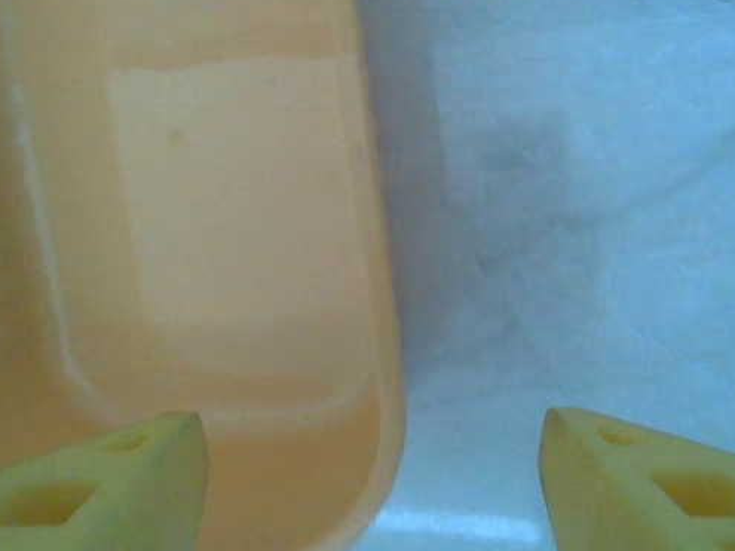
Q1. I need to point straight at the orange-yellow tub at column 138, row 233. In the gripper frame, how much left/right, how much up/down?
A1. Left by 8.6 centimeters; down by 2.8 centimeters

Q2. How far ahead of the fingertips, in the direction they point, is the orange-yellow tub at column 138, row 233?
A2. 12.5 centimeters

